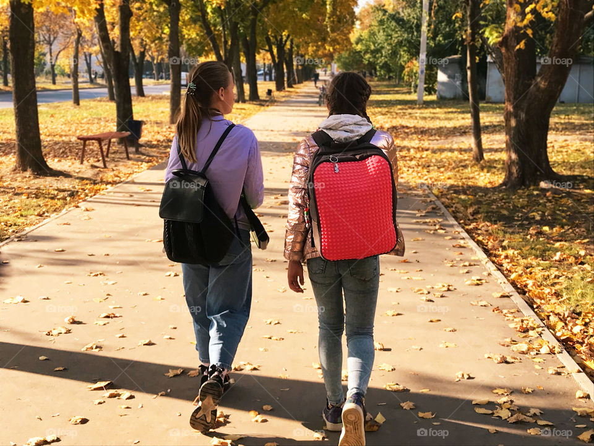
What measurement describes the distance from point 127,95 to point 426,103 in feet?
78.9

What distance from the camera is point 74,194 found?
11133 millimetres

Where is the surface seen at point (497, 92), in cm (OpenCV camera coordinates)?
(1105, -717, 3794)

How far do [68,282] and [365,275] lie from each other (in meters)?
4.01

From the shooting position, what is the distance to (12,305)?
5.93 metres

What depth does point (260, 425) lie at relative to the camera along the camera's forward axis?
156 inches

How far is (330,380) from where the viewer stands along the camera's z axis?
3705 millimetres

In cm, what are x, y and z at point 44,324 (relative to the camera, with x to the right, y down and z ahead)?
(-202, 81, 550)

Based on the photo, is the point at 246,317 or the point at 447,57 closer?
the point at 246,317

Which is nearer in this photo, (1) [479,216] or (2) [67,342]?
(2) [67,342]

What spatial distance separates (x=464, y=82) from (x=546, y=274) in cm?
3521

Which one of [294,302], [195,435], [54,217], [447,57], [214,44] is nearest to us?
[195,435]

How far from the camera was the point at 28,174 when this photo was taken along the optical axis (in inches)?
486

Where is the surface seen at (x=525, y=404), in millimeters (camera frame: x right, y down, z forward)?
(1388, 1102, 4184)

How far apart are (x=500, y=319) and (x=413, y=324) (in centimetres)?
73

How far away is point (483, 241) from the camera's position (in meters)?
8.47

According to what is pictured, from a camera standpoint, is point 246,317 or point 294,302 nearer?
point 246,317

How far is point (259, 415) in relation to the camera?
4055 mm

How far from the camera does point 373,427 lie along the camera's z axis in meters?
3.88

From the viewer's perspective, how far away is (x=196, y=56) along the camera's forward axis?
46656mm

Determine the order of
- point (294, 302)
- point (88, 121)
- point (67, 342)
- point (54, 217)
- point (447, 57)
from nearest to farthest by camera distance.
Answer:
point (67, 342), point (294, 302), point (54, 217), point (88, 121), point (447, 57)

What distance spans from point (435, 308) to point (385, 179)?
9.31ft

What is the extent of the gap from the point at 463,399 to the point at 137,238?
5.01 metres
